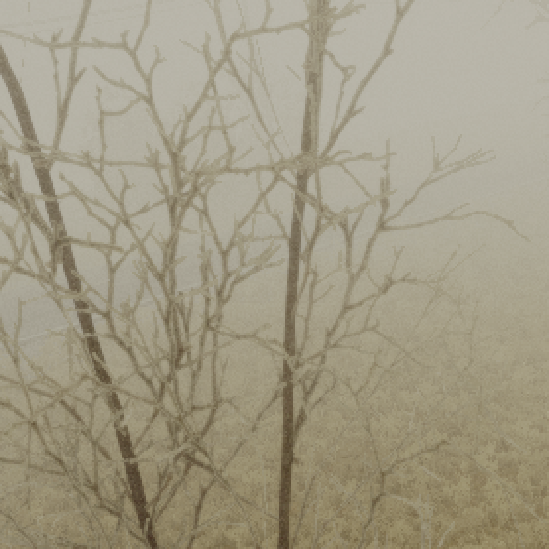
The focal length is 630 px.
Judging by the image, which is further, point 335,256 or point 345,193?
point 345,193

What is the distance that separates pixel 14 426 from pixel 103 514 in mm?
9935

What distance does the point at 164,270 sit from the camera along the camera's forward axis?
407 centimetres

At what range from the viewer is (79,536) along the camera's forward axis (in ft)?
37.7

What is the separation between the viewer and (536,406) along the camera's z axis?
11.9 metres

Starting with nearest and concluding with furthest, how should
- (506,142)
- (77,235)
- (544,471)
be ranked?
(544,471) < (77,235) < (506,142)

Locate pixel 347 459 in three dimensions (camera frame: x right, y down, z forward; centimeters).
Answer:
(135, 337, 1115)

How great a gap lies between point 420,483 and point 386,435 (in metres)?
1.69

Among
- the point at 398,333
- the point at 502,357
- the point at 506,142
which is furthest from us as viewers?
the point at 506,142

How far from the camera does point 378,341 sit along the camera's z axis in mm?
16267

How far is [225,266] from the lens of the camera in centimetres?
525

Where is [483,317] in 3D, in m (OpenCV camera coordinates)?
(5.84, 1.24, 16.84)

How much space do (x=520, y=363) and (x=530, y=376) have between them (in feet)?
4.16

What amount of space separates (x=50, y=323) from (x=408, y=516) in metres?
16.2

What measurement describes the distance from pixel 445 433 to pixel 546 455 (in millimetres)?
1853

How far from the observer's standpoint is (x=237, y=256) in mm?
26871

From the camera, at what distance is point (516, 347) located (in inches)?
558

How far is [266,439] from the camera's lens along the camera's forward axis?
12.6 metres

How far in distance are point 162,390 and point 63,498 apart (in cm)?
885

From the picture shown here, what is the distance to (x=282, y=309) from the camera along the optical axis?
20540mm

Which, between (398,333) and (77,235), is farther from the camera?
(77,235)

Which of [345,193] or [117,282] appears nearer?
[117,282]
